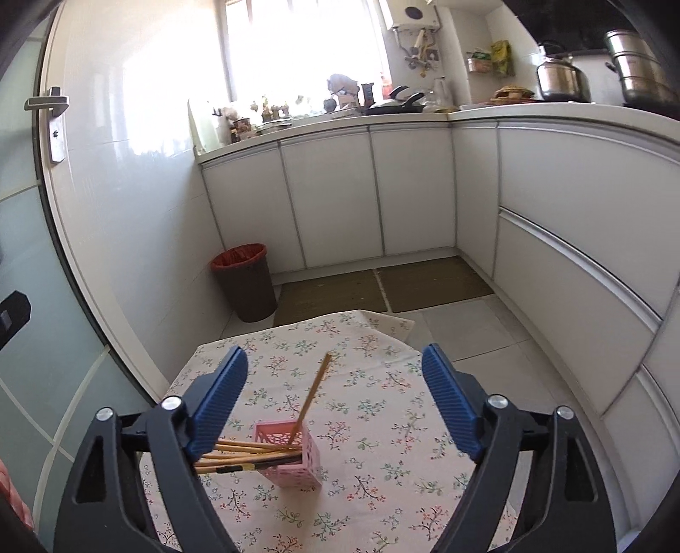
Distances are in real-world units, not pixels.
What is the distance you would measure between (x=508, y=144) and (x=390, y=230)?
722 millimetres

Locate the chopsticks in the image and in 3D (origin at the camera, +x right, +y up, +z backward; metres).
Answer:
(242, 457), at (-0.106, -0.201, -0.236)

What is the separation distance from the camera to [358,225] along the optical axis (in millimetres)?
1244

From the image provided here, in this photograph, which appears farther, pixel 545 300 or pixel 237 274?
pixel 237 274

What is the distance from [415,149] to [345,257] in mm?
643

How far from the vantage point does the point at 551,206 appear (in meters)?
0.528

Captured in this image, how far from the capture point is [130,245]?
597 millimetres

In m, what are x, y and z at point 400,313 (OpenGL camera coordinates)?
(0.266, -0.131, -1.051)

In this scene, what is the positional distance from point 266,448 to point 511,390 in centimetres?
71.6

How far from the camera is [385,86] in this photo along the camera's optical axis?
1360 mm

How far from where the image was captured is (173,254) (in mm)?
826

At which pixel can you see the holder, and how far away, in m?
(309, 469), 0.271 m

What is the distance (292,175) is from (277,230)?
0.277m

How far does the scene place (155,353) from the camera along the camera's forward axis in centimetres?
64.5

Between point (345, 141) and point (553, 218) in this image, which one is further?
point (345, 141)

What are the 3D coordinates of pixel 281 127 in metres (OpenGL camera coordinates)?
(-0.329, 0.934, -1.374)

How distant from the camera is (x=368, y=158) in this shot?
3.556 ft

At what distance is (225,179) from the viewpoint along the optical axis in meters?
1.102

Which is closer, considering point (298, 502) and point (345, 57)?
point (298, 502)
